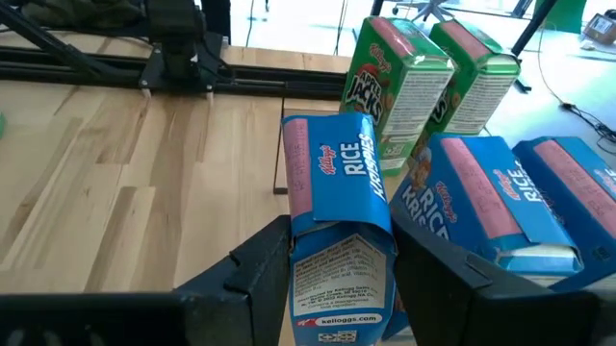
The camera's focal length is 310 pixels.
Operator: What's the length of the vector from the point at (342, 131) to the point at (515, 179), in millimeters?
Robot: Roughly 81 mm
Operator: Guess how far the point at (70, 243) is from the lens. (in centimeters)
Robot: Roughly 35.6 cm
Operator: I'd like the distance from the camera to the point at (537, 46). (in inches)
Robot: Roughly 133.5 in
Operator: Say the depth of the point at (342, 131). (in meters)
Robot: Roughly 0.121 m
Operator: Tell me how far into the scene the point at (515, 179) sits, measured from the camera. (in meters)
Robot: Roughly 0.136 m
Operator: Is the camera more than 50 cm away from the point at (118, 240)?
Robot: No
